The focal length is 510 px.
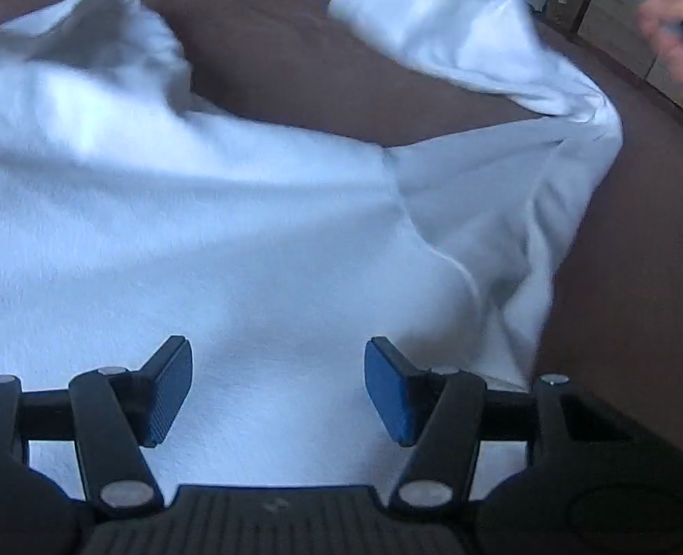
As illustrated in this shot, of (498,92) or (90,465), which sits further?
(498,92)

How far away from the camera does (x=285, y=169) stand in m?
0.24

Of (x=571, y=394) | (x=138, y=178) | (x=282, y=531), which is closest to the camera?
(x=282, y=531)

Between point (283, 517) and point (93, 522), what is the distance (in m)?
0.03

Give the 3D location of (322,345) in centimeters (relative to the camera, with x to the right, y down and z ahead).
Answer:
(-0.7, 2.6, 19.5)

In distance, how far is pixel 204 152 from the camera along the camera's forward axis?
0.741 ft

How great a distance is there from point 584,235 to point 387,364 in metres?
0.23

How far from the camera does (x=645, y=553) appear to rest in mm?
50

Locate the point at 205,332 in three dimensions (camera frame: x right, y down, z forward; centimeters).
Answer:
(-5.1, 2.1, 18.6)

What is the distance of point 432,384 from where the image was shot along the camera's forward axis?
0.11m

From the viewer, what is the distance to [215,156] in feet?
0.75

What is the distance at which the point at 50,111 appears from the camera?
8.24 inches

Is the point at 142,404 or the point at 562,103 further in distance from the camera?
the point at 562,103

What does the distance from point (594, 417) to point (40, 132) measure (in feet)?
0.81

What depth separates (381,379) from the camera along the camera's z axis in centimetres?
13.1

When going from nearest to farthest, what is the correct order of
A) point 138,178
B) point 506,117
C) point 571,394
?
point 571,394 < point 138,178 < point 506,117

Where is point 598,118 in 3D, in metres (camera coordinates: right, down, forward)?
(0.213, -0.124, 0.361)

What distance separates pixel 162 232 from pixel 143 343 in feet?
0.17

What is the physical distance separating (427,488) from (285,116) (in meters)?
0.26

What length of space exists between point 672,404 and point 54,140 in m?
0.36

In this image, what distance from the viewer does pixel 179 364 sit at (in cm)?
12.7

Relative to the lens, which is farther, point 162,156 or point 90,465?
point 162,156

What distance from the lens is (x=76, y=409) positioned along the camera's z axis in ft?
0.27
